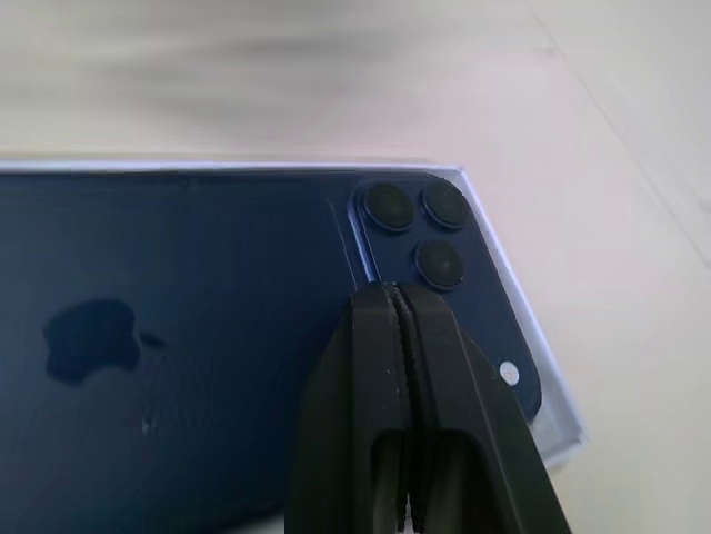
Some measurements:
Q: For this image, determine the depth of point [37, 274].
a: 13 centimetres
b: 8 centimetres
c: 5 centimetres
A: b
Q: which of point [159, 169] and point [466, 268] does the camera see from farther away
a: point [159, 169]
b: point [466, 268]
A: b
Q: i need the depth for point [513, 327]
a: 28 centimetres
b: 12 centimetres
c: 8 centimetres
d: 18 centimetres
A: b
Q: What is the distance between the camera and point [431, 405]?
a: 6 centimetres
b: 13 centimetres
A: a
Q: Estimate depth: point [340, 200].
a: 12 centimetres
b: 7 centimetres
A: a
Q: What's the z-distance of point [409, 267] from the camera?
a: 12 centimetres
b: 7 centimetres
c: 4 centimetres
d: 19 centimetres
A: a
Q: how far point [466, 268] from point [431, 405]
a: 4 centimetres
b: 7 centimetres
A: b
